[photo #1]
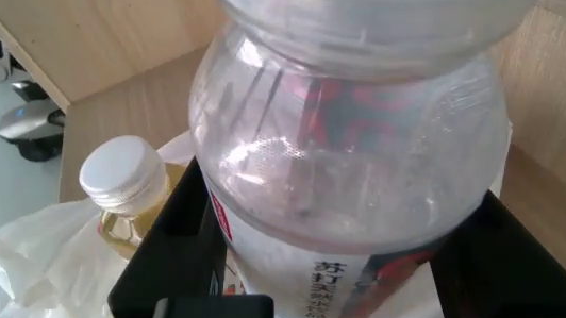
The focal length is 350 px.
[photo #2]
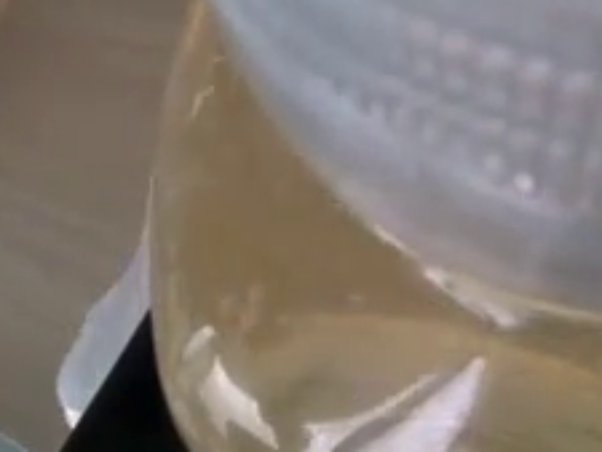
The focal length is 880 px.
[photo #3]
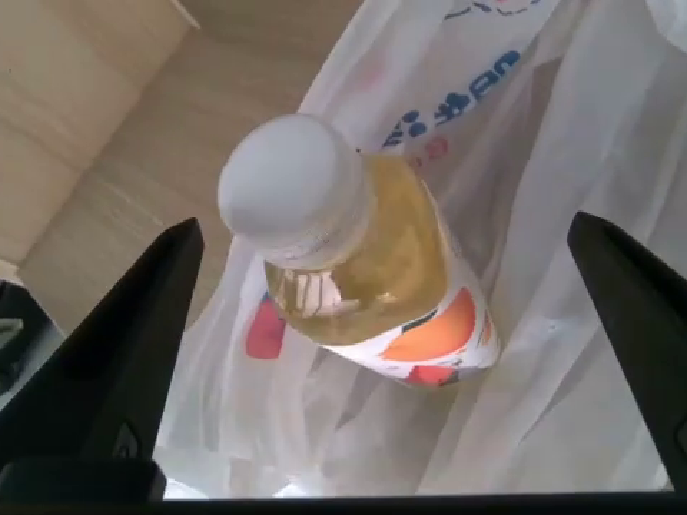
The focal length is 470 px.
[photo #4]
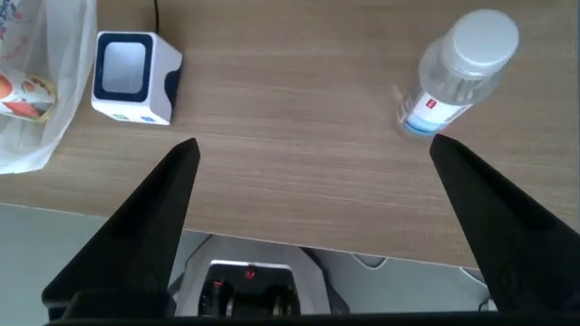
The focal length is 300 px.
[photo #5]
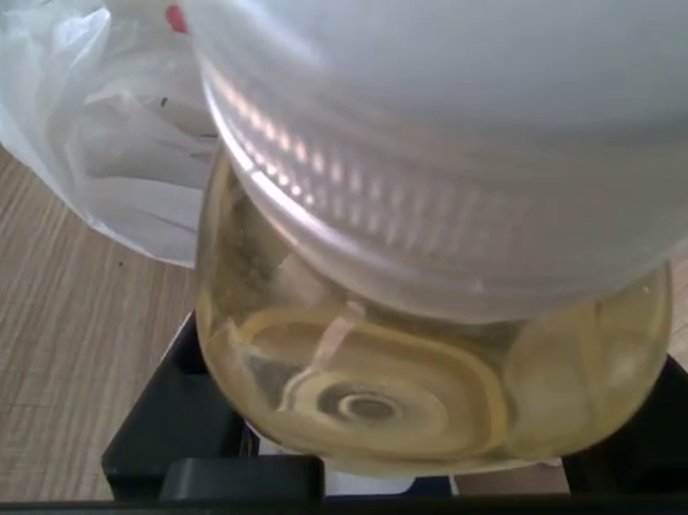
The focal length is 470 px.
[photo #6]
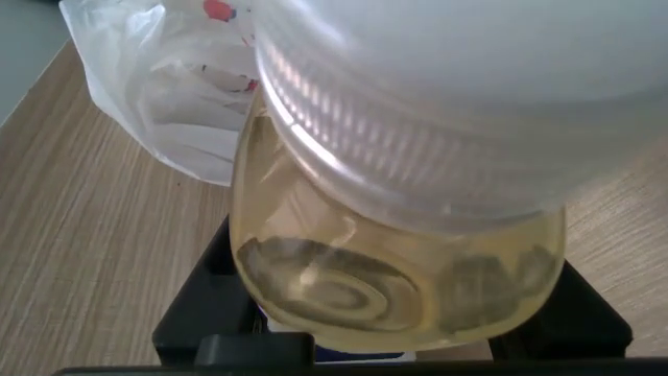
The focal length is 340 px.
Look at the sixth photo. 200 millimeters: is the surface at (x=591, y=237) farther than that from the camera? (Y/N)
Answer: Y.
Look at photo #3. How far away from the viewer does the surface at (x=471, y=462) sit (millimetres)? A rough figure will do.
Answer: 213
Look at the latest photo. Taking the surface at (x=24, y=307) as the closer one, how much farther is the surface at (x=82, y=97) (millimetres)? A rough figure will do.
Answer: 106
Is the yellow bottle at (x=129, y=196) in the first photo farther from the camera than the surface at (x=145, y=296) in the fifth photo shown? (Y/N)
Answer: N.
